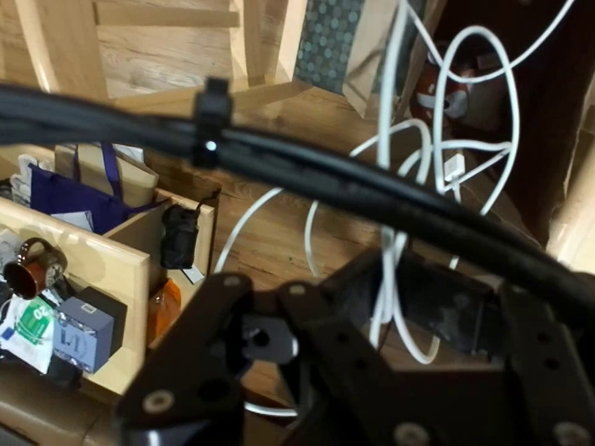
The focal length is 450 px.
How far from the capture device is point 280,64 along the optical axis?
805mm

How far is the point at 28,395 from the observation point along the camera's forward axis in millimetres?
1589

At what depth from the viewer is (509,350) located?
0.094 meters

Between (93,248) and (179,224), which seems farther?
(179,224)

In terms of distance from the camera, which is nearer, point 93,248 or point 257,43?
point 257,43

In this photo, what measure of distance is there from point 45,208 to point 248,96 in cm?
99.0

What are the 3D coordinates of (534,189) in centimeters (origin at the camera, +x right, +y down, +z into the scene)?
(23.1, -3.2, 44.1)

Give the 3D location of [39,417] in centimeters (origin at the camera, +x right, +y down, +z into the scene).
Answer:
(-86.4, 65.2, 153.3)

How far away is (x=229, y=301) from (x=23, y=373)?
74.67 inches

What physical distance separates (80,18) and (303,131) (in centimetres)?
92.1

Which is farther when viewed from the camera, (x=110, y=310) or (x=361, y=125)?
(x=361, y=125)

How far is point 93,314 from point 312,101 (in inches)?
31.61

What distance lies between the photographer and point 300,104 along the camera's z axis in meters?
1.306

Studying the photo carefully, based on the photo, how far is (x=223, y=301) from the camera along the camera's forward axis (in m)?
0.115

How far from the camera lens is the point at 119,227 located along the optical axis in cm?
121.9

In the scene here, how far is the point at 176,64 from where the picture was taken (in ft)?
4.584

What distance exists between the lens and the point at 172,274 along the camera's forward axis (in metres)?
1.491
